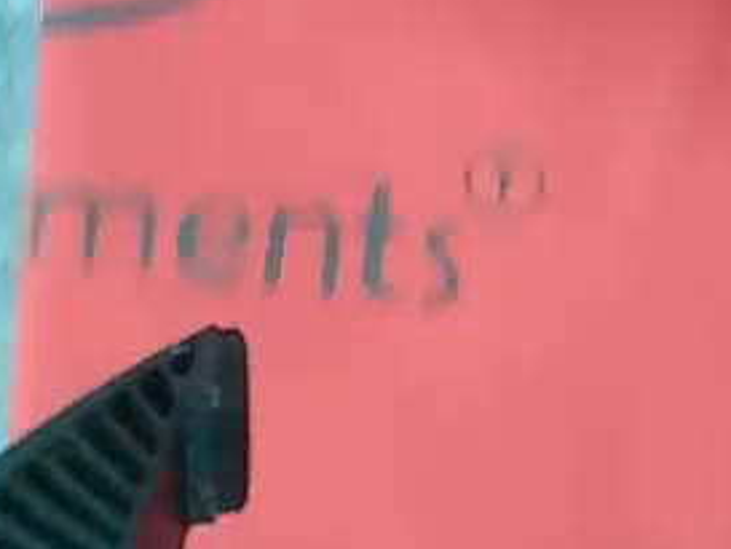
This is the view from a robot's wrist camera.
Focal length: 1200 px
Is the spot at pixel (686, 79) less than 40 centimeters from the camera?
Yes
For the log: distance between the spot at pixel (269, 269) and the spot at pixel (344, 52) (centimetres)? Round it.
Approx. 4 centimeters
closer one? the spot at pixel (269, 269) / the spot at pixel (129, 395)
The spot at pixel (129, 395)
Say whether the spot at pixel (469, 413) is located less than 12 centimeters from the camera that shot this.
No
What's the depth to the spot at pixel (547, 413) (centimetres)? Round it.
Approx. 19 centimeters
